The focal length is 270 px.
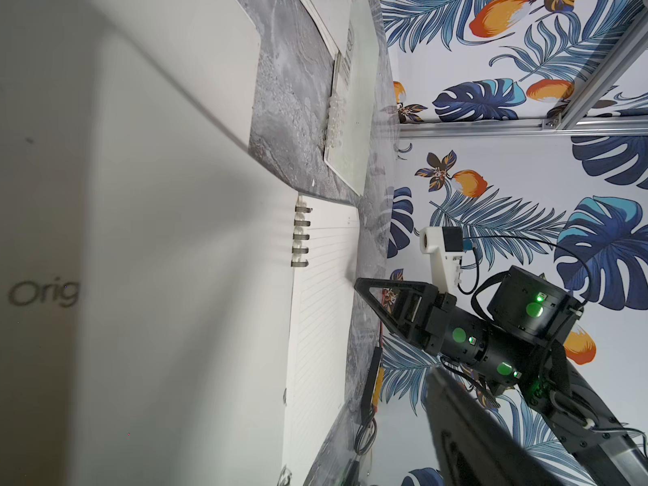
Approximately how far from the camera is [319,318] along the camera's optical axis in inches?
10.91

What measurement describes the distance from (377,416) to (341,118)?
0.72 meters

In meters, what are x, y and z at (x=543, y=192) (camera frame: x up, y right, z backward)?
(0.118, 0.552, -0.661)

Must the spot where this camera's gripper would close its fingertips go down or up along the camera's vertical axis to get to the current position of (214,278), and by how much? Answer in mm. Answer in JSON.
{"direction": "up", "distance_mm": 30}

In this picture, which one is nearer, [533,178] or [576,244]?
[576,244]

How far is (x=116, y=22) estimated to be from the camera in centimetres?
8.3

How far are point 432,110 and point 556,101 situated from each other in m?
0.27

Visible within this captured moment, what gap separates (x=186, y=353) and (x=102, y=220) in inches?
2.62

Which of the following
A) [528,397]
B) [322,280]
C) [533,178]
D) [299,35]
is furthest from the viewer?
[533,178]

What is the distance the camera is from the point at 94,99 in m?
0.08

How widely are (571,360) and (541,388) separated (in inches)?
17.01

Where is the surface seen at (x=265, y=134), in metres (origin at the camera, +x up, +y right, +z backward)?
(0.063, -0.036, -0.167)

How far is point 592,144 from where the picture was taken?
0.64m

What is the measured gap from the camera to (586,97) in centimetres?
53.4

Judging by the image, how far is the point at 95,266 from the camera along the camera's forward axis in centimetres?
8.9

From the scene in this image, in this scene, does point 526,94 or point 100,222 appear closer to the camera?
point 100,222

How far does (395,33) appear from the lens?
0.51 m

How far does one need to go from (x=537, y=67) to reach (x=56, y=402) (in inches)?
30.39

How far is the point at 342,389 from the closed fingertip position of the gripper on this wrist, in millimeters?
336

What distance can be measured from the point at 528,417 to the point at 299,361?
0.67 metres

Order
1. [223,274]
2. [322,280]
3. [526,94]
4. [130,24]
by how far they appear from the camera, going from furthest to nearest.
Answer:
[526,94] > [322,280] > [223,274] > [130,24]

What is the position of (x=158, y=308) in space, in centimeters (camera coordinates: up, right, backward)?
(-2.4, -6.6, -11.1)

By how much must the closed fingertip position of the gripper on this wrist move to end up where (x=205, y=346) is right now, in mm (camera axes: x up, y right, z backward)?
(-1, -61, -40)

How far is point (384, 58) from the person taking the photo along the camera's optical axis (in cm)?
47.0

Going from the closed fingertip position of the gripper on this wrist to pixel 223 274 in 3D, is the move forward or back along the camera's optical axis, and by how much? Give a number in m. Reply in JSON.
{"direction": "forward", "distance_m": 0.046}

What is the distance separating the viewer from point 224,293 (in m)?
0.14

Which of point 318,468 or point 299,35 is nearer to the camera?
point 299,35
